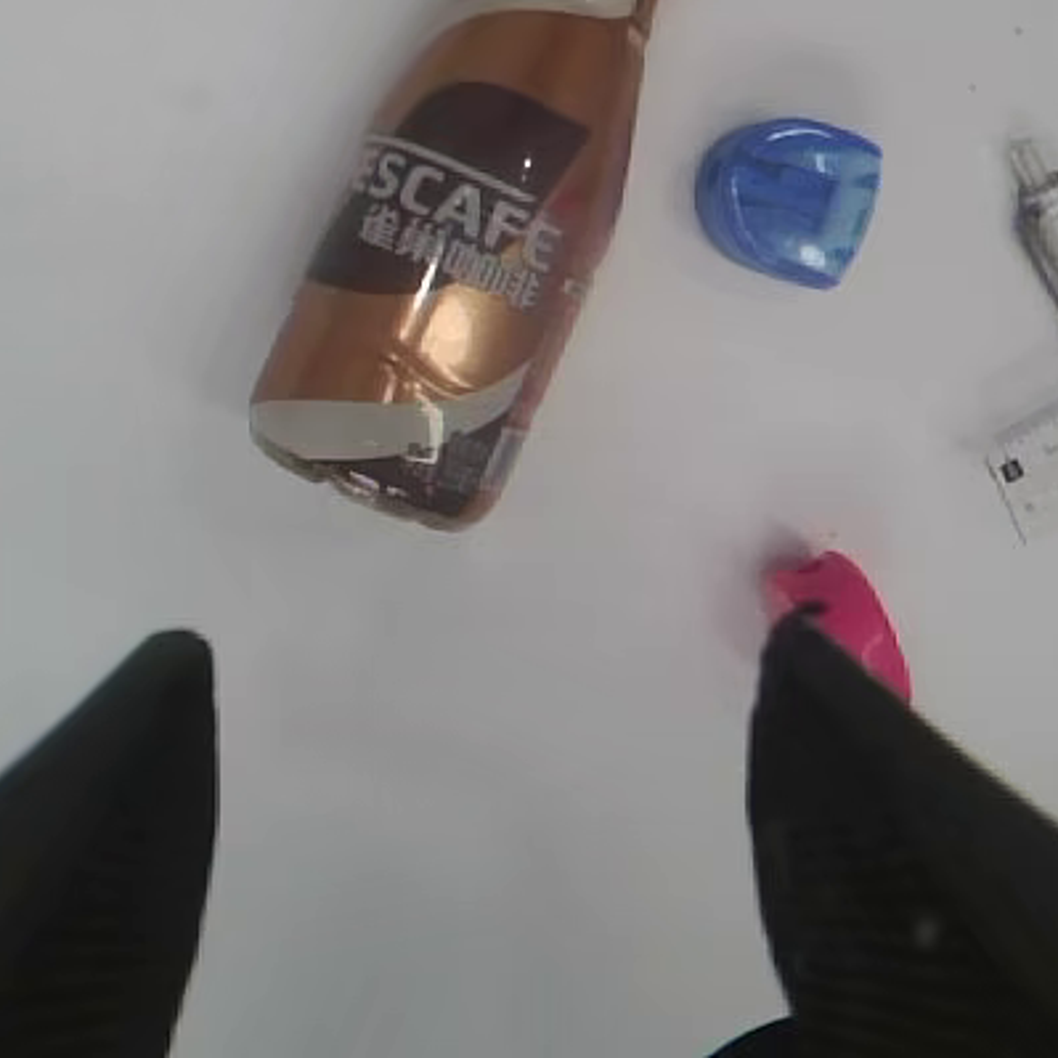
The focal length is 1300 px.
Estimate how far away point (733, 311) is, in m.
0.320
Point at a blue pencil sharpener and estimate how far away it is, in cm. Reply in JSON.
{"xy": [794, 202], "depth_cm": 30.2}
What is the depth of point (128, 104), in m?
0.294
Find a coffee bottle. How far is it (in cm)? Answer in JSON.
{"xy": [475, 237], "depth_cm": 25.2}
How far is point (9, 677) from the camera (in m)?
0.306
